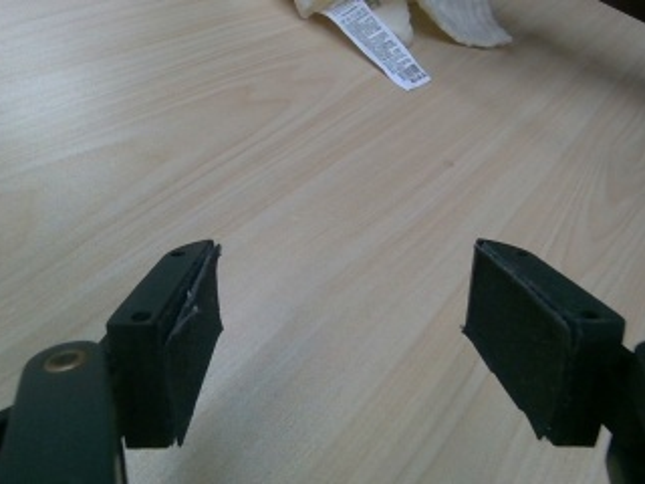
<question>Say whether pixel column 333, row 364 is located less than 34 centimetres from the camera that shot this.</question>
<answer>Yes</answer>
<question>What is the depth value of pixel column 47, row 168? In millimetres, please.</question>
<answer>Roughly 177 millimetres</answer>
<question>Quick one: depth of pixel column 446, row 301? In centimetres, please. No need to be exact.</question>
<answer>Roughly 19 centimetres</answer>
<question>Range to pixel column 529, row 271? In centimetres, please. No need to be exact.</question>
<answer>Roughly 9 centimetres</answer>
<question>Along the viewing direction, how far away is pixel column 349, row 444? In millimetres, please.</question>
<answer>Roughly 142 millimetres</answer>
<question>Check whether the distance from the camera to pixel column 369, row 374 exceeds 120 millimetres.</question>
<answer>Yes</answer>
